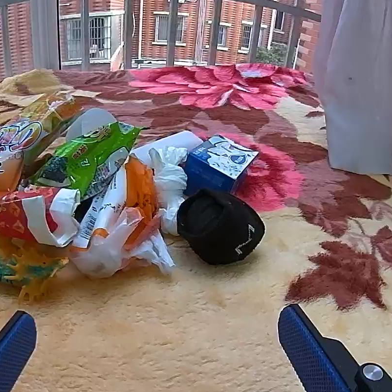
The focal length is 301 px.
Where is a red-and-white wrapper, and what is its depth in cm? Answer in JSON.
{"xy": [23, 217], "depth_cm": 18.5}
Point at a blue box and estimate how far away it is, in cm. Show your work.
Location: (219, 163)
Edges: (186, 158), (238, 181)
Size in pixels = sqrt((238 - 186)^2 + (181 - 158)^2) = 57 px
Actual size: about 5.5 cm
Depth = focal length * actual size / size in pixels = 301 * 5.5 / 57 = 29.0 cm
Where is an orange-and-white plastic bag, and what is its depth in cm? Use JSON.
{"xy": [126, 226], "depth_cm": 20.8}
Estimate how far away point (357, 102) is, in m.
0.363
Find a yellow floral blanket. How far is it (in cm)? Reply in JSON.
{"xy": [154, 353], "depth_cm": 16.7}
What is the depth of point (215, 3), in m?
0.586
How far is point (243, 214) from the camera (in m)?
0.226
